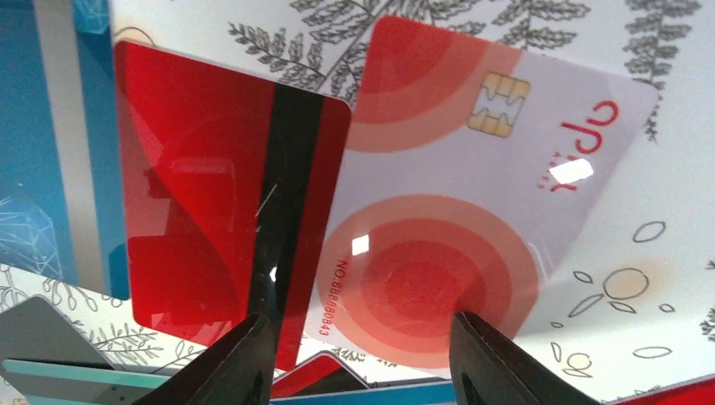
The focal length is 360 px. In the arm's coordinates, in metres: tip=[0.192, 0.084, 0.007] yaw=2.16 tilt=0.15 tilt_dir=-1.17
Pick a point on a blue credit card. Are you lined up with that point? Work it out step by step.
Blue credit card: at (63, 234)
Going straight down, the gripper lands at: (368, 324)
Offset right in the picture ≈ -0.088 m
Offset up in the picture ≈ 0.023 m
Picture right, in the arm's axes = (cos(yaw), sin(yaw)) = (cos(2.16), sin(2.16)) = (-0.556, 0.831)
Picture up, in the arm's axes = (-sin(yaw), cos(yaw)) = (-0.831, -0.556)
Move = offset right * picture right + offset up * picture up = -0.088 * (-0.556, 0.831) + 0.023 * (-0.831, -0.556) = (0.030, -0.086) m
Target = tip + move = (0.192, 0.084) + (0.030, -0.086) = (0.222, -0.002) m
Distance to move = sqrt(0.030^2 + (-0.086)^2) = 0.091 m
Lined up (within 0.02 m)? 0.091 >= 0.02, so no
